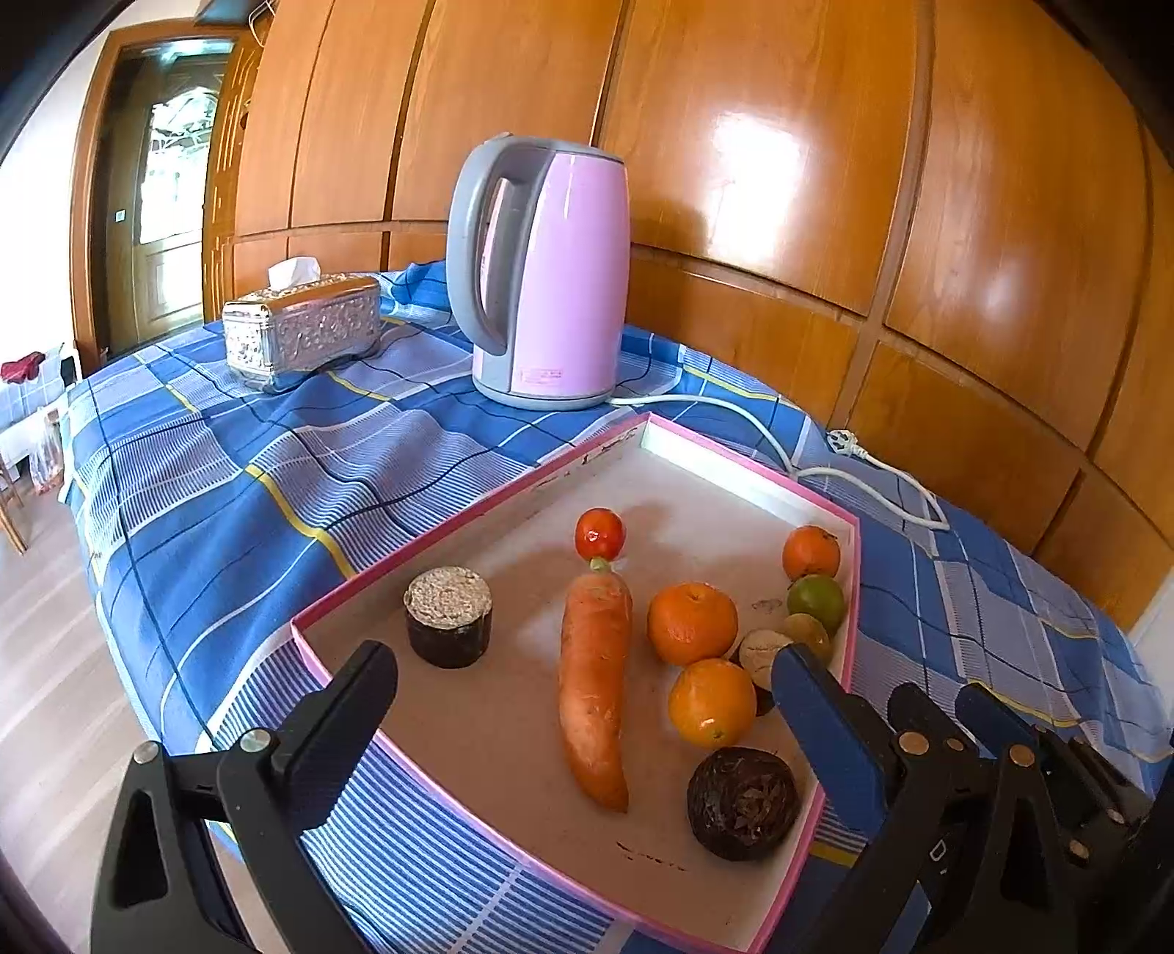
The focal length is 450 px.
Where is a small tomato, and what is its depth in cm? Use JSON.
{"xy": [600, 534], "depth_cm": 22.6}
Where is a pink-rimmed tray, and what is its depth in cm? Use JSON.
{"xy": [514, 500], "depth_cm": 24.1}
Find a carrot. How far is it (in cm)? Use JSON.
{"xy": [595, 683], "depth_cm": 15.4}
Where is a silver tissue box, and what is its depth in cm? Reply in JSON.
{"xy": [301, 331], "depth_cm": 37.5}
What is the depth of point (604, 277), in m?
0.354
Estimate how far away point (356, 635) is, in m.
0.166
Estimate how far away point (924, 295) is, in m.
0.364
